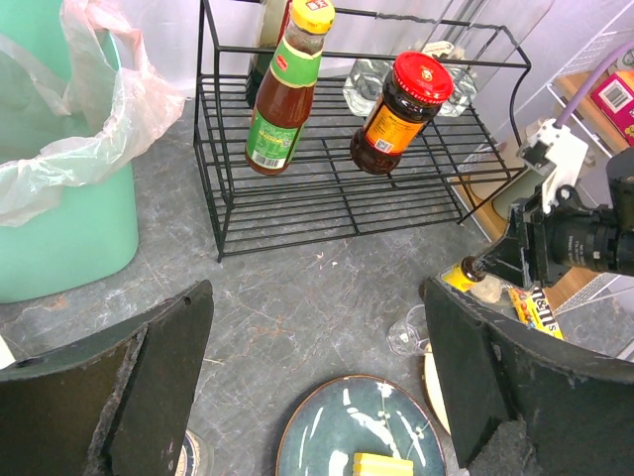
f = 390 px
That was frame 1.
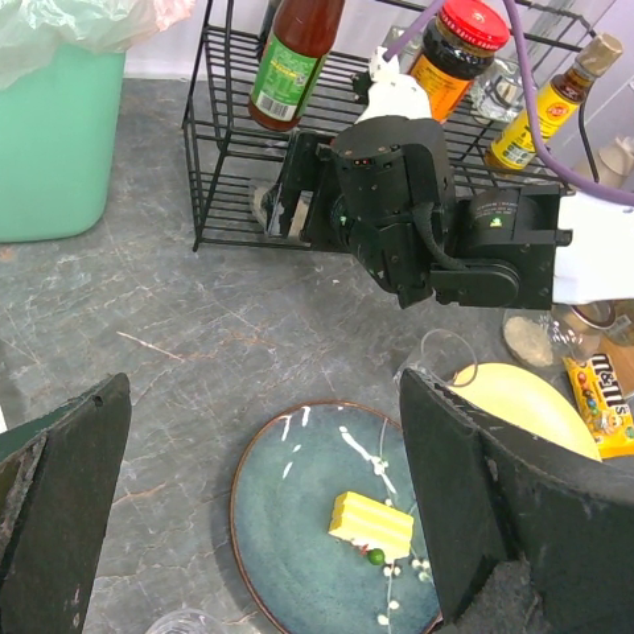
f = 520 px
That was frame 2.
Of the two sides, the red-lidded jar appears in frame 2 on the right.
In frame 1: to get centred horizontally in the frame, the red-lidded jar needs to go left.
